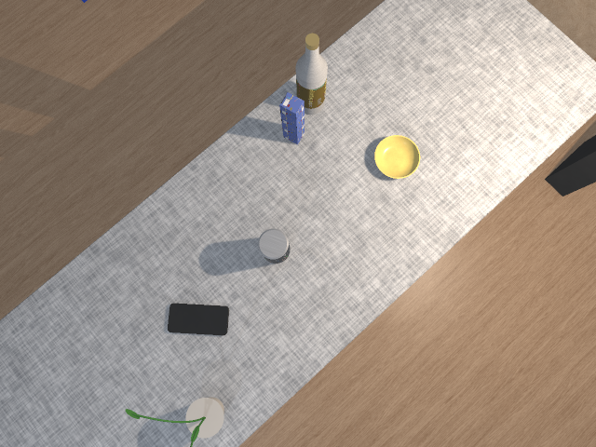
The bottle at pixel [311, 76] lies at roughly 1078 millimetres from the camera.
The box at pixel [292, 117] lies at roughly 1093 millimetres from the camera.
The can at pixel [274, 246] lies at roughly 1097 millimetres from the camera.
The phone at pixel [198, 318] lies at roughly 1169 millimetres from the camera.
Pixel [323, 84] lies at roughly 1130 millimetres from the camera.
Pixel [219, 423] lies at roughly 1056 millimetres from the camera.
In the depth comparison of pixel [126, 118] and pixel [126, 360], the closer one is pixel [126, 360].
